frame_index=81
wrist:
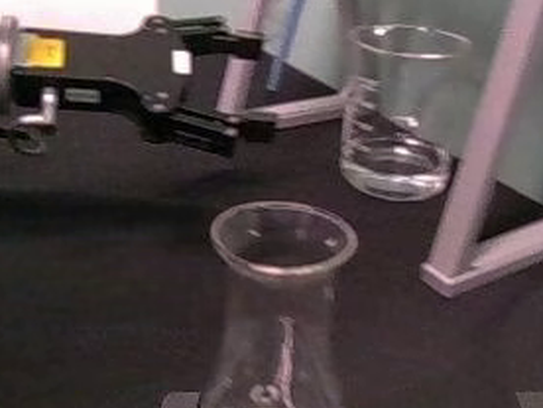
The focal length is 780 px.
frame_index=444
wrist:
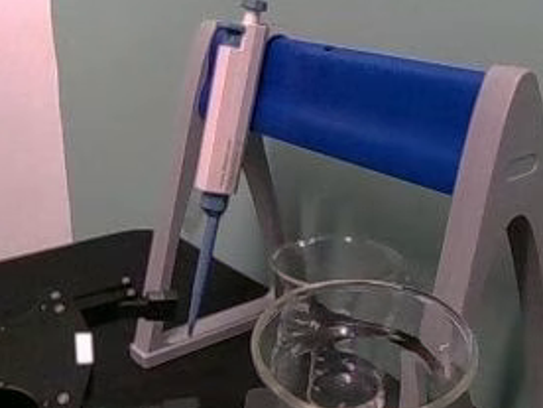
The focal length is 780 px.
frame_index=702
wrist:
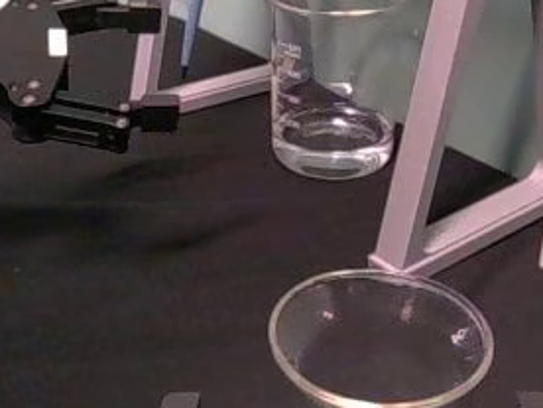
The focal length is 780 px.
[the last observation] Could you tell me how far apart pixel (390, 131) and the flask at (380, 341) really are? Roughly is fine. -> Just about 36 centimeters.
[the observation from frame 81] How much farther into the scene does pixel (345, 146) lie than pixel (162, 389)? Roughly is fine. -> 21 centimeters behind.
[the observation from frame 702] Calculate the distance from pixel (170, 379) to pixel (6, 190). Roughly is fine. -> Estimated: 22 centimeters.
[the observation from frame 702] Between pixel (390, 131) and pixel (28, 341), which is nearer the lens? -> Pretty sure it's pixel (28, 341).
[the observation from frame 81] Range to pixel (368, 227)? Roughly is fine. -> Pixel (368, 227) sits about 55 centimeters away.
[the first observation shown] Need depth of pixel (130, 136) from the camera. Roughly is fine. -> 67 centimeters from the camera.
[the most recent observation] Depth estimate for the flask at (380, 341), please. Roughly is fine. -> About 19 centimeters.
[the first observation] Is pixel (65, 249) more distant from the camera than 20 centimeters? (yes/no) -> yes
